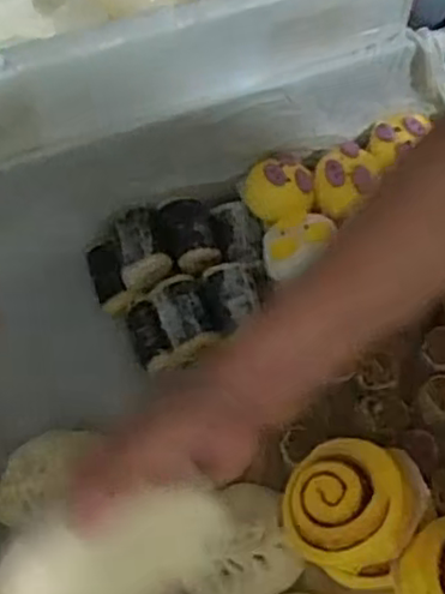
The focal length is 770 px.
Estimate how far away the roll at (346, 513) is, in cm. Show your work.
Edge pixels: (353, 437), (353, 590)
True size ≈ 11.7 cm
Size in the image = 590 − 437 = 153 px
Depth = focal length × true size / size in the image = 770 × 11.7 / 153 = 58.9 cm
